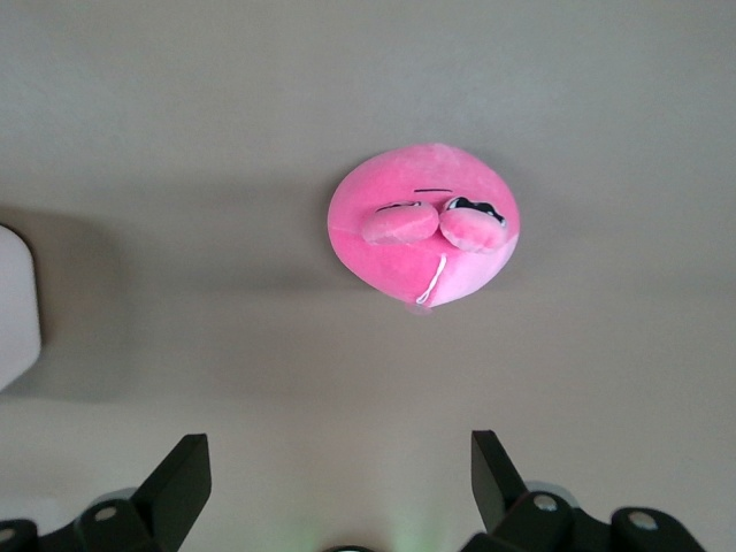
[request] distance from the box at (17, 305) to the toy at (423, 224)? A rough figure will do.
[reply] I'd say 471 mm.
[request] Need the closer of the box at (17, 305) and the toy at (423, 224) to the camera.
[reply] The toy is closest.
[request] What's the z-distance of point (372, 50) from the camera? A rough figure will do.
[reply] Approximately 461 mm.
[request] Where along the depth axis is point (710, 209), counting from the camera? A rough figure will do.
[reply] Maybe 506 mm.
